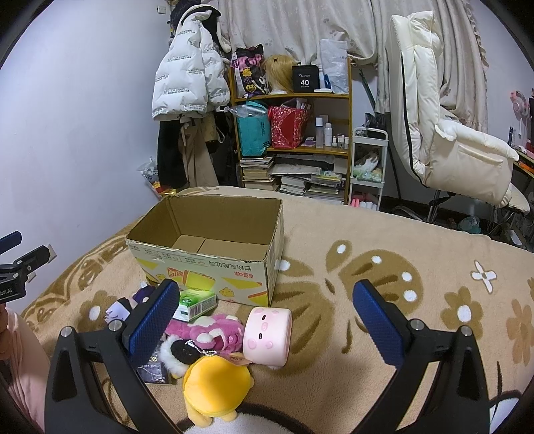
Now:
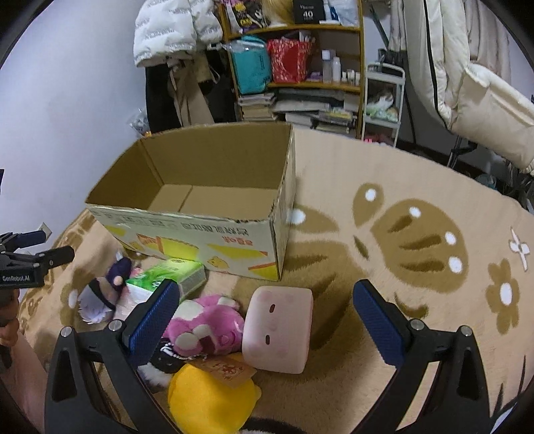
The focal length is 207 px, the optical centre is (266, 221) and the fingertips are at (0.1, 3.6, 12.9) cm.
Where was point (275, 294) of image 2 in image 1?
[266, 309]
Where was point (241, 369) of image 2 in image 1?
[241, 359]
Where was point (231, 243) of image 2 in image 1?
[239, 276]
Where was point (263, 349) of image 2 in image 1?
[257, 342]
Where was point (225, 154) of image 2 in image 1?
[232, 217]
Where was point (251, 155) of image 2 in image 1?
[251, 220]
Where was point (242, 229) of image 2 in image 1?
[247, 267]
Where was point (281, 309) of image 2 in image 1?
[269, 318]
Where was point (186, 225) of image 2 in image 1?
[211, 262]
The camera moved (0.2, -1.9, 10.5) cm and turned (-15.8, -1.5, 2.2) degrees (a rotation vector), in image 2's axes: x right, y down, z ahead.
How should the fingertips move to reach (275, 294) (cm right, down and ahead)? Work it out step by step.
Same point in image 1: (266, 309)
Lens distortion: too large to triangulate
Depth ≈ 16.4 cm
Right of the camera ≈ 0.7 cm
Down from the camera ≈ 6.1 cm
From the fingertips = (right, down, depth) - fingertips = (0.7, 6.1, 16.4) - (0.1, 3.6, 12.9) = (0.6, 2.5, 3.5) cm
Between the fingers? no
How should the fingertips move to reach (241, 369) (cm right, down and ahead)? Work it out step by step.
Same point in image 1: (241, 359)
Lens distortion: large, but it mostly cancels out here
Corrected for the turn = (241, 359) rotated by (15.8, 1.5, -2.2) degrees = (253, 288)
Parallax in y = 288 - 369 = -81 px
Pixels from centre = 288 - 221 = 67 px
Depth = (focal length · move down - pixels from centre · move ahead) / parallax = (207 · (-1.9) - 67 · 10.5) / (-81) = (-393.3 - 703.5) / (-81) = -1096.8 / (-81) = 13.5 cm
Right of the camera ≈ -2.0 cm
Down from the camera ≈ 11.9 cm
From the fingertips = (right, down, depth) - fingertips = (-2.0, 11.9, 13.5) - (0.1, 3.6, 12.9) = (-2.1, 8.3, 0.6) cm
Between the fingers? no
